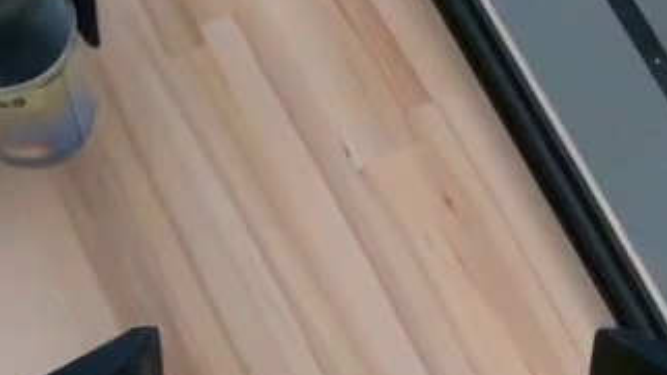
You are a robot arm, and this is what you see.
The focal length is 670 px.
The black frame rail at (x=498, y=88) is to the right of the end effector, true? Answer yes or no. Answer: yes
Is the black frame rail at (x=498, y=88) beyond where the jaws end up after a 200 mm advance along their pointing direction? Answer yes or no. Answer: yes
